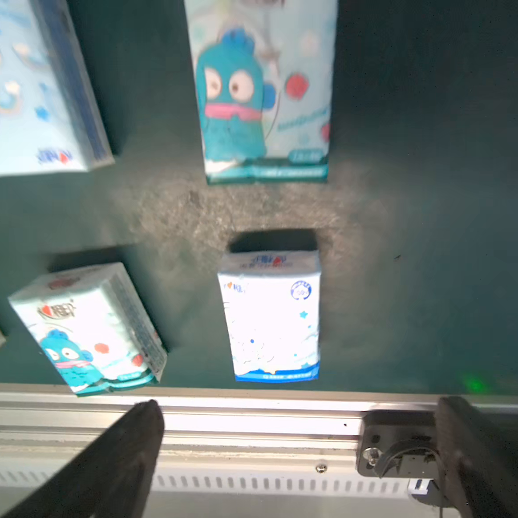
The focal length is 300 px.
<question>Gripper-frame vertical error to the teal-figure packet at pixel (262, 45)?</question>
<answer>0.102 m up</answer>
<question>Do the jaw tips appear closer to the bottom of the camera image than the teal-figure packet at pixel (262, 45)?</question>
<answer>yes</answer>
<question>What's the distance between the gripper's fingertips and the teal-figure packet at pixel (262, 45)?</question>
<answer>0.121 m</answer>
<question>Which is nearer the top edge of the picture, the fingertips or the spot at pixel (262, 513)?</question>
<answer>the fingertips</answer>
